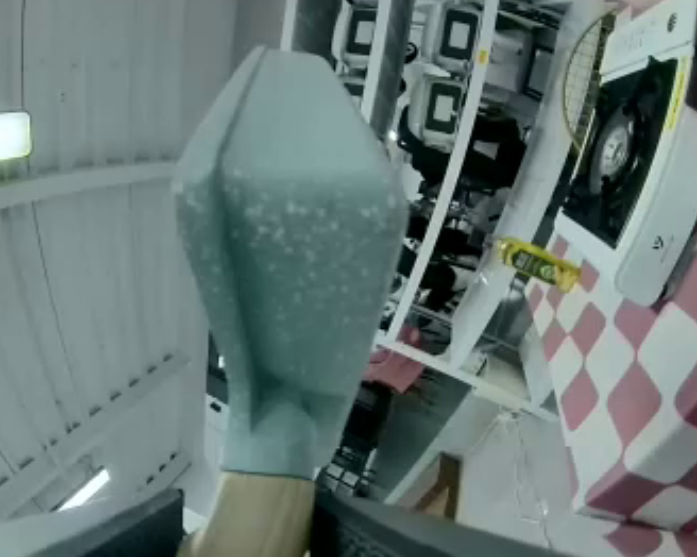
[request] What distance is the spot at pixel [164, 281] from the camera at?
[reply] The camera is 2423 millimeters from the spot at pixel [164, 281].
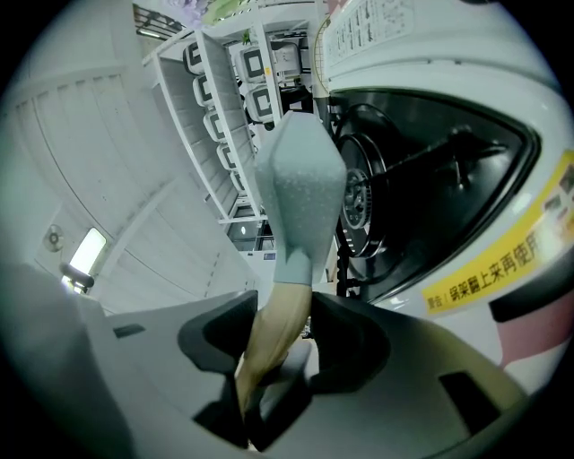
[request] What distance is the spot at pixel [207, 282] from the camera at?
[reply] The camera is 2458 millimeters from the spot at pixel [207, 282].
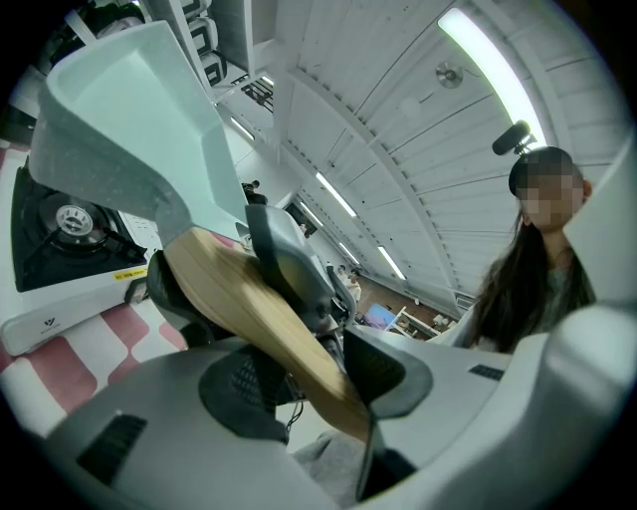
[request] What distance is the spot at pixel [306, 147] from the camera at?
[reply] The camera is 2977 millimeters from the spot at pixel [306, 147].
